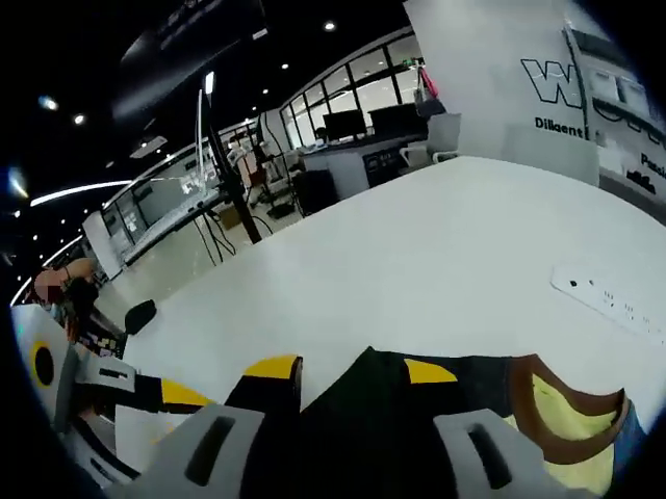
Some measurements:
> Depth check: which is nearer the camera, the surface at (x=410, y=294) or the surface at (x=376, y=168)? Reply in plain English.
Comparing how far the surface at (x=410, y=294) and the surface at (x=376, y=168) are from the camera, the nearer is the surface at (x=410, y=294).
> What's farther from the viewpoint: the surface at (x=496, y=298) or the surface at (x=379, y=110)? Reply in plain English.
Between the surface at (x=379, y=110) and the surface at (x=496, y=298), the one that lies farther from the camera is the surface at (x=379, y=110).
> Is the camera closer to the surface at (x=262, y=283) than to the surface at (x=344, y=300)? Return a boolean.
False
> How far away from the viewer does the surface at (x=379, y=193) sit, in m? No need to be exact. Reply in plain English.
The surface at (x=379, y=193) has a depth from the camera of 0.50 m.
> What's the straight distance from the surface at (x=379, y=193) over to the surface at (x=410, y=294), in m? No need to be exact. Reply in plain English.
The real-world distance between the surface at (x=379, y=193) and the surface at (x=410, y=294) is approximately 0.34 m.
